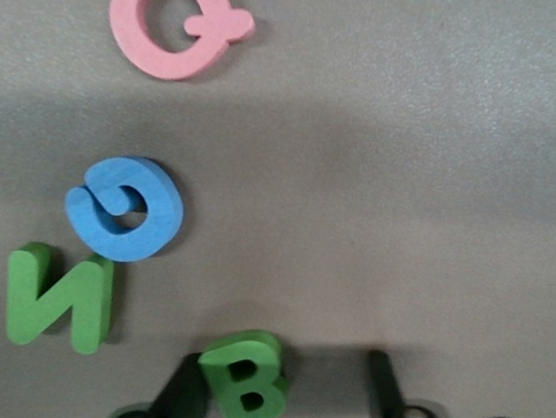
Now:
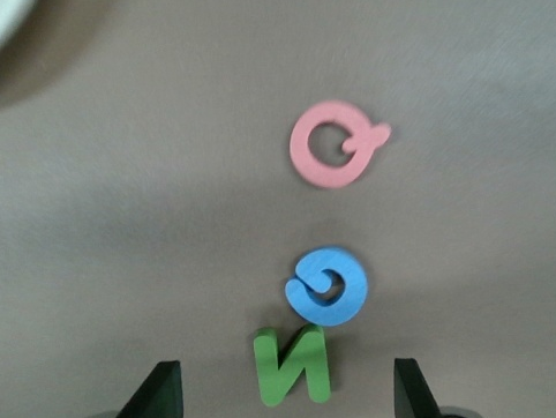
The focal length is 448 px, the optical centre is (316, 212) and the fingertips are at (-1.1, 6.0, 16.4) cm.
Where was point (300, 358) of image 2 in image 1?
[69, 291]
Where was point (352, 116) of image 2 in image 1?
out of view
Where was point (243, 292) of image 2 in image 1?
[17, 189]
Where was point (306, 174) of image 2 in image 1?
[125, 49]
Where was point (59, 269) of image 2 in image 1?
out of view
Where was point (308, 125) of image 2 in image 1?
out of view
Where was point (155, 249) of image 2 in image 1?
out of view
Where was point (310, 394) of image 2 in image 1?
[73, 340]
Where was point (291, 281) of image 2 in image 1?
[76, 189]
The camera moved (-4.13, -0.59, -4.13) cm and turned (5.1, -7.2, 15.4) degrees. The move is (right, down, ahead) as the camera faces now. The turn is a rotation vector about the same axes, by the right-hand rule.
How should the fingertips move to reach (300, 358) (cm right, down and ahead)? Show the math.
Match in image 1: (69, 291)
Lens distortion: small
With the camera's turn undone = (69, 291) rotated by (-5.1, 7.2, -15.4) degrees = (166, 381)
Shift in x = 166 - 300 = -134 px
Pixels from centre = 166 - 316 = -150 px
Depth = (focal length * move right - pixels from centre * move ahead) / shift = (448 * (-4.13) - (-150) * (-4.13)) / (-134) = (-1850.24 - 619.5) / (-134) = -2469.74 / (-134) = 18.4 cm
Right of the camera = (x - centre x) * depth / focal length = (300 - 316) * 18.4 / 448 = -0.7 cm
Down from the camera = (y - centre y) * depth / focal length = (358 - 212) * 18.4 / 448 = 6.0 cm
From the fingertips = (right, down, depth) - fingertips = (-0.7, 6.0, 18.4) - (-1.1, 6.0, 16.4) = (0.4, 0.0, 2.0) cm
Is that point where the fingertips would close? no
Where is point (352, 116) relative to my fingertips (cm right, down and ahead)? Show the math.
Match in image 1: out of view, so can't triangulate
Estimated depth ~ 16.9 cm
Right of the camera = (x - centre x) * depth / focal length = (352 - 316) * 16.9 / 448 = 1.4 cm
Down from the camera = (y - centre y) * depth / focal length = (116 - 212) * 16.9 / 448 = -3.6 cm
From the fingertips = (right, down, depth) - fingertips = (1.4, -3.6, 16.9) - (-1.1, 6.0, 16.4) = (2.5, -9.6, 0.5) cm
Is that point where the fingertips would close? no
